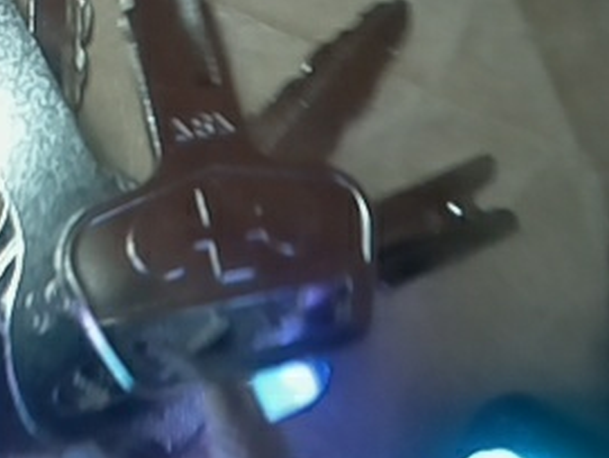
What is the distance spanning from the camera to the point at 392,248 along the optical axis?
0.267ft

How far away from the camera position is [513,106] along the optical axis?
87 millimetres

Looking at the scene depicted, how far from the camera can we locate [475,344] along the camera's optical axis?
86 millimetres

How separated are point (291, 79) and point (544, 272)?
0.117 ft

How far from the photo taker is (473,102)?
85 mm

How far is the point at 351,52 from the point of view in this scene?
0.081 meters

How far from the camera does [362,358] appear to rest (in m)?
0.082

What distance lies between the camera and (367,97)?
0.267 ft

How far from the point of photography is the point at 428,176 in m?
0.083

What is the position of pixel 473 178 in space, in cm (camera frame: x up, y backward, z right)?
(0.5, -8.5, 1.8)

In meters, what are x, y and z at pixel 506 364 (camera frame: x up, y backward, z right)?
(-0.015, -0.088, 0.022)

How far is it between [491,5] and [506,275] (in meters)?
0.030

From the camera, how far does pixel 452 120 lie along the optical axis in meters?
0.085

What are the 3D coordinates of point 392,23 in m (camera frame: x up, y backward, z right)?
(0.022, -0.083, 0.010)

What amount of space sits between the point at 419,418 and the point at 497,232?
22 millimetres
